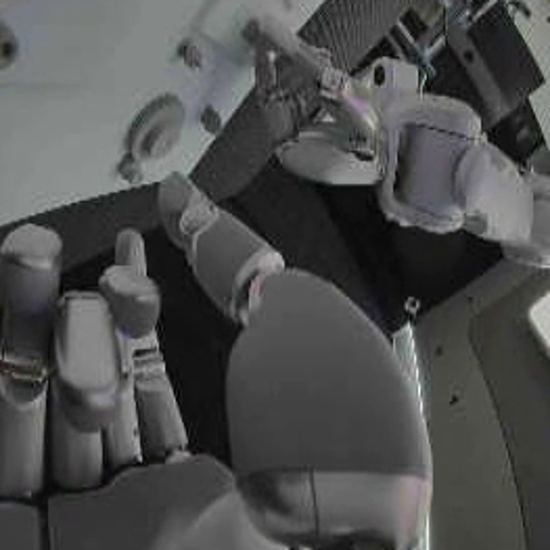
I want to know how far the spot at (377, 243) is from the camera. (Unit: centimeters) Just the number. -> 283.5
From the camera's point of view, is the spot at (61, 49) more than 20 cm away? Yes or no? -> no
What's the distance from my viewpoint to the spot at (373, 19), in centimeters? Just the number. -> 44.2
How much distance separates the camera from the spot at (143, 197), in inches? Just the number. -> 13.0
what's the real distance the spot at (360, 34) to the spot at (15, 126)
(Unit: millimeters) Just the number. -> 558
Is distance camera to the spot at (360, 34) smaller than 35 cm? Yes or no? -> no
